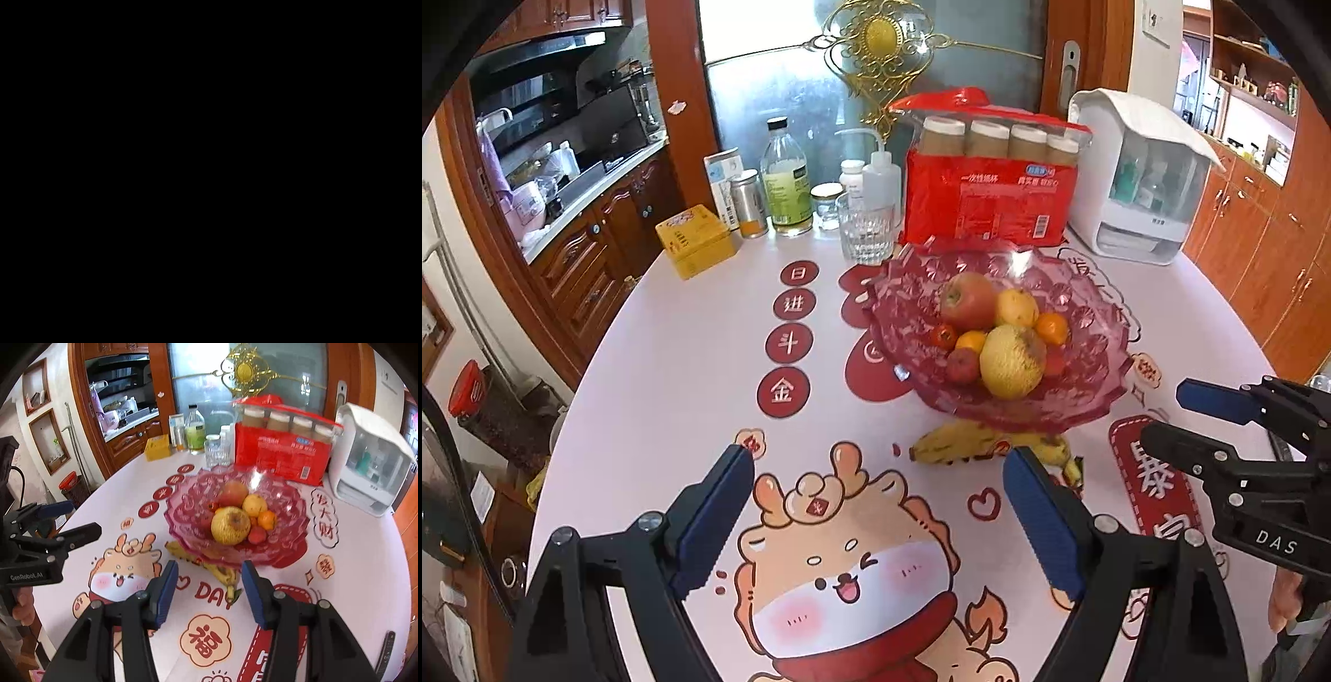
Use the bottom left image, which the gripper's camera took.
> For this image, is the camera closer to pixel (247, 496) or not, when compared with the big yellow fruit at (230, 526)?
nope
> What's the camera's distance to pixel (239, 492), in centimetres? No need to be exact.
32 cm
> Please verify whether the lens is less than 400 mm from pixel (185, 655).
yep
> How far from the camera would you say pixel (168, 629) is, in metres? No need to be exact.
0.21 m
